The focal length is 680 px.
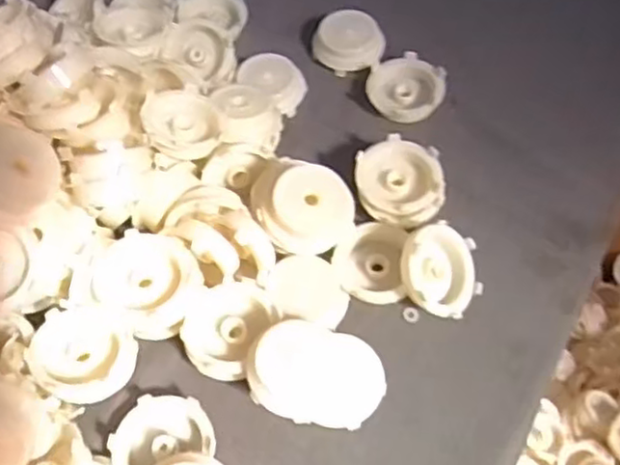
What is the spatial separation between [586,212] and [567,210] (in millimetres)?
12

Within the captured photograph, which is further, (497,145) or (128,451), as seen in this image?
(497,145)

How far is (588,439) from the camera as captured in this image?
77.2 cm

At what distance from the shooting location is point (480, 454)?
1.229 feet

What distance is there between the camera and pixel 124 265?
395mm

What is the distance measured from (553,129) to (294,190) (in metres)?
0.20

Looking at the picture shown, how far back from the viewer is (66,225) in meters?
0.39

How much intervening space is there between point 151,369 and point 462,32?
13.37 inches

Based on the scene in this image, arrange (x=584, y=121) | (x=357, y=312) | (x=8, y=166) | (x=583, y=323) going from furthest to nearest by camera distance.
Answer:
1. (x=583, y=323)
2. (x=584, y=121)
3. (x=357, y=312)
4. (x=8, y=166)

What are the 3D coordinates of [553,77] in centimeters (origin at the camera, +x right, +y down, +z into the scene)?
(17.5, -11.1, 48.9)

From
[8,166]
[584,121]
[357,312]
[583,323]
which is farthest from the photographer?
[583,323]

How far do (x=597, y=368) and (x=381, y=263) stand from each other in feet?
1.81

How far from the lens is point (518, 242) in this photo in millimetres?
438

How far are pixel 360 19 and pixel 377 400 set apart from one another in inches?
11.51

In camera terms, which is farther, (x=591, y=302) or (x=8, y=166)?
(x=591, y=302)

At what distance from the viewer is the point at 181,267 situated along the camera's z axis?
0.40 metres

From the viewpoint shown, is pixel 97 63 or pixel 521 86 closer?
pixel 97 63

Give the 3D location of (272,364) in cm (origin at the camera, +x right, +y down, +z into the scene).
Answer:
(-2.0, 7.0, 36.4)

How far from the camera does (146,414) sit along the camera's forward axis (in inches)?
15.00

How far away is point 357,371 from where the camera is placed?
38.7 centimetres

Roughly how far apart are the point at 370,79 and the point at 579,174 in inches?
6.35

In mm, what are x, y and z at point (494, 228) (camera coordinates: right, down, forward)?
(120, -3, 443)

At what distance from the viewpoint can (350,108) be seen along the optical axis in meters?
0.50
